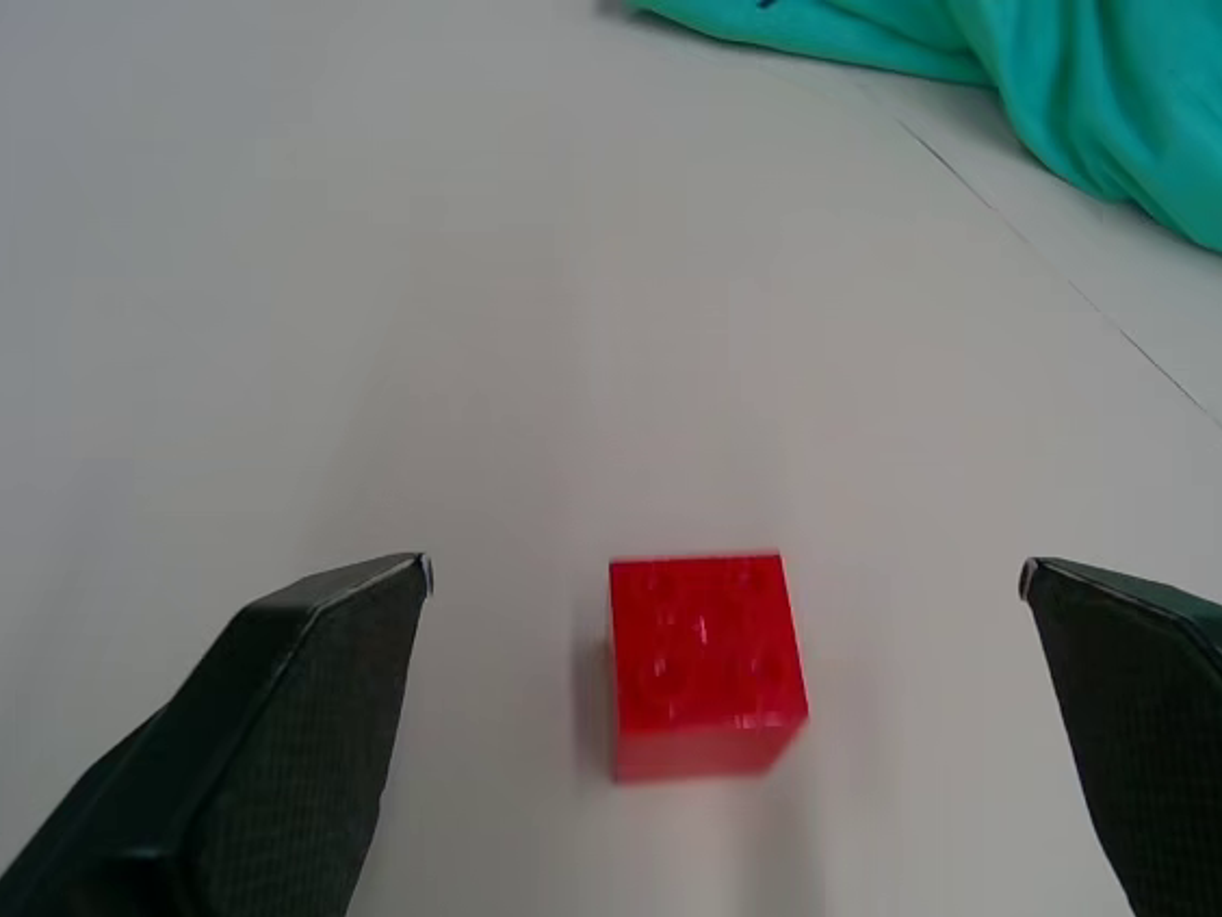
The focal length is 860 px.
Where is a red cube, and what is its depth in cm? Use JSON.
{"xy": [703, 660], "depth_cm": 13.4}
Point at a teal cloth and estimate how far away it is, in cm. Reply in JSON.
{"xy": [1121, 122], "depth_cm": 28.0}
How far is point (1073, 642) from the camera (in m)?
0.090
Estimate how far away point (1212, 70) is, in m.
0.265
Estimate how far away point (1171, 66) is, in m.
0.268
